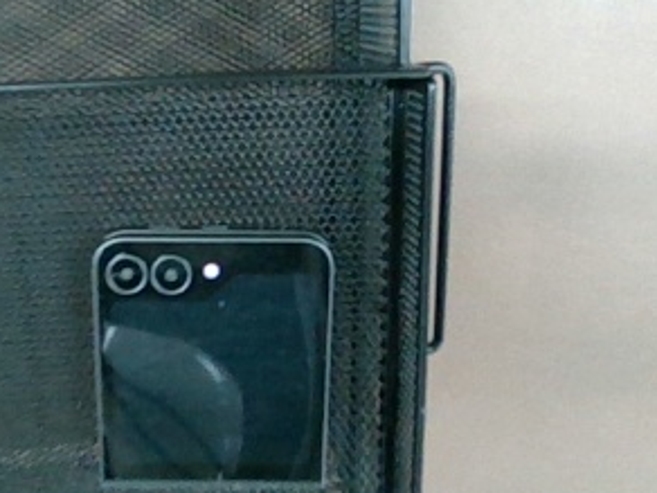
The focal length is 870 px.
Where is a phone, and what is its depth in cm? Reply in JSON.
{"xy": [214, 320], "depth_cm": 26.5}
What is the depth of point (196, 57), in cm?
37.5
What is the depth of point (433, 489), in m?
0.443
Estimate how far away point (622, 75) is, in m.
0.383
